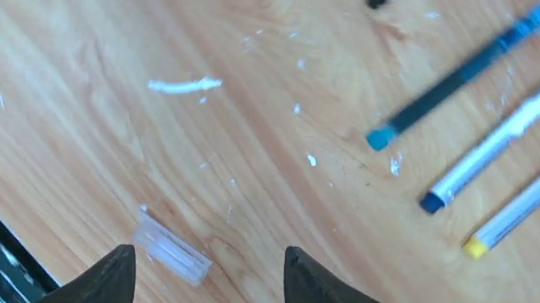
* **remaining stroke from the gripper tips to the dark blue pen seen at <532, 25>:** 115 mm
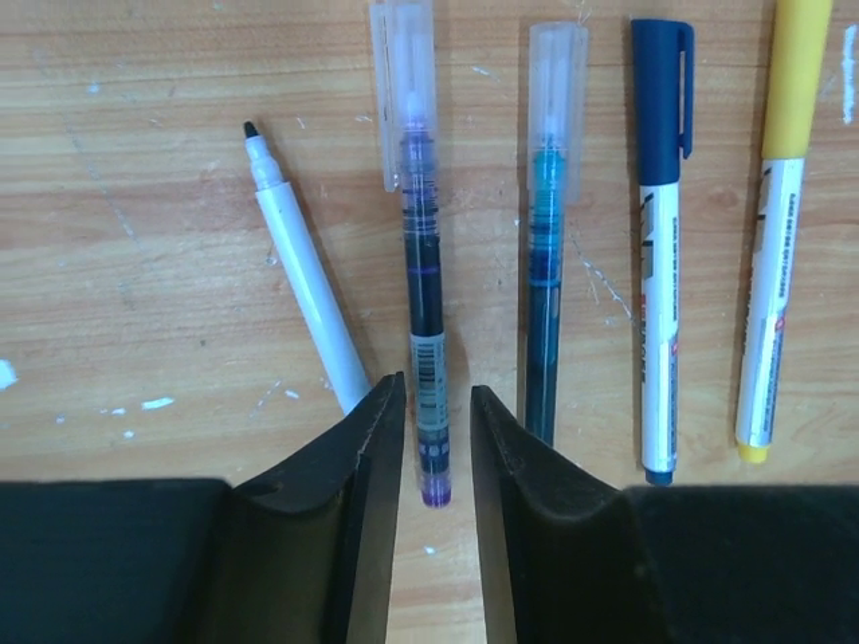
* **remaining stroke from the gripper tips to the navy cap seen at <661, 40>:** 57 mm
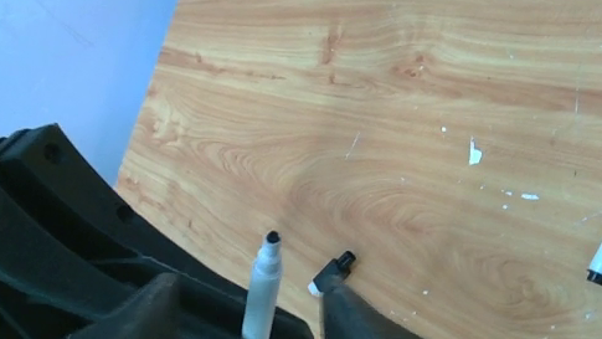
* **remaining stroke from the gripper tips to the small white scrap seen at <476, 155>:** 131 mm
